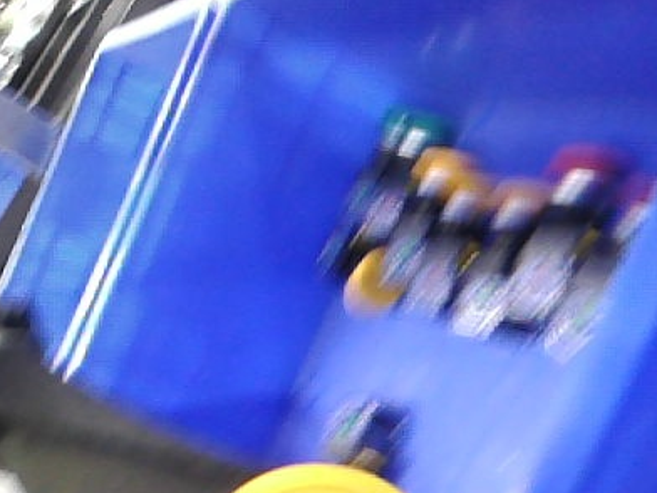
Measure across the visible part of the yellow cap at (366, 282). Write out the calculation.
True size ≈ 3.6 cm
Endpoints: (359, 266), (380, 311)
Size in the image = sqrt((380 - 359)^2 + (311 - 266)^2) = 50 px
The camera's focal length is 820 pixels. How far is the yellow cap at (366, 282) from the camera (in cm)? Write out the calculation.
Distance from the camera = focal length * true size / size in the image = 820 * 3.6 / 50 = 59.0 cm
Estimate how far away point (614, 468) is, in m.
0.186
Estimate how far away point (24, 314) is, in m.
0.188
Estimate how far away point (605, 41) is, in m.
0.401
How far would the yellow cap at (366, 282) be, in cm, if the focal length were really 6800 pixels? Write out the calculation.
Distance from the camera = focal length * true size / size in the image = 6800 * 3.6 / 50 = 489.6 cm
